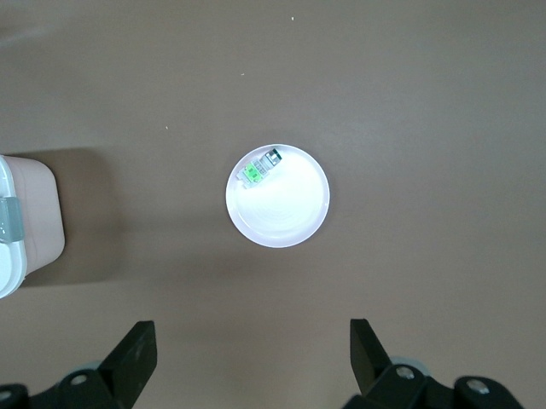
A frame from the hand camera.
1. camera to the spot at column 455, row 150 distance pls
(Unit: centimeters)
58.5 centimetres
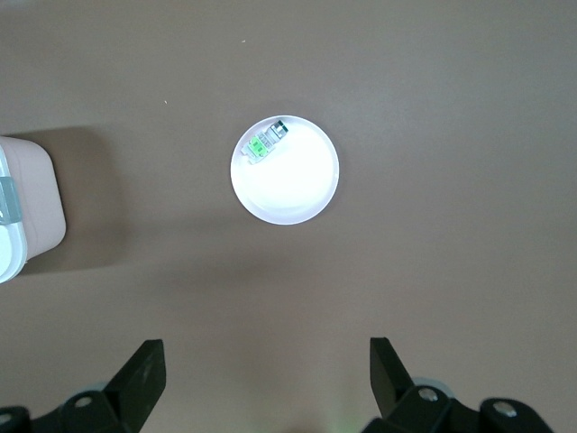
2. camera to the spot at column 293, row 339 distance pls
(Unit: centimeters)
66.4 centimetres
